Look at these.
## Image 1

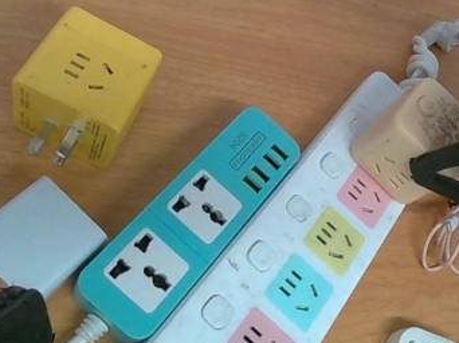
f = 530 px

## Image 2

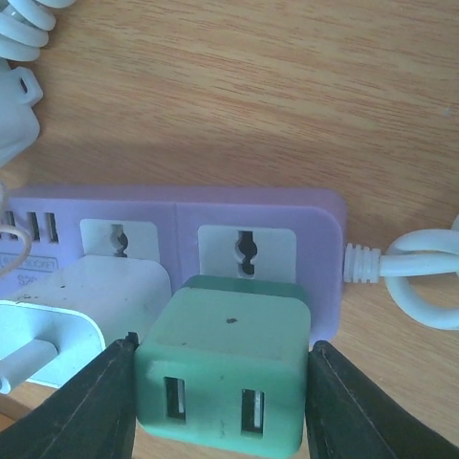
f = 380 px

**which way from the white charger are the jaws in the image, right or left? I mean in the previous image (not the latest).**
right

